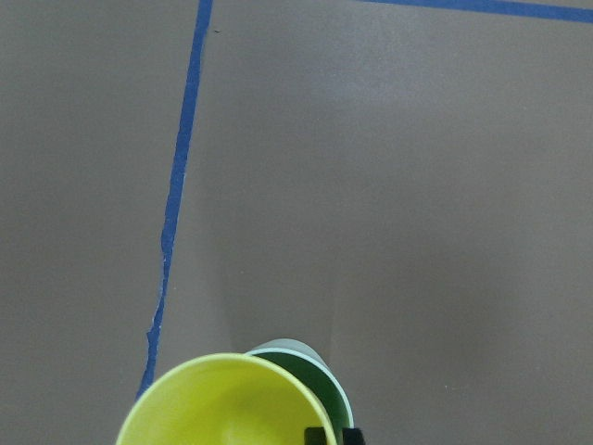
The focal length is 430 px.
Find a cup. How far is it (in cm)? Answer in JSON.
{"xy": [219, 399], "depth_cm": 20.8}
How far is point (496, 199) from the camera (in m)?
0.301
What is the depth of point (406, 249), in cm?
30.0
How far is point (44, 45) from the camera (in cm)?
32.1
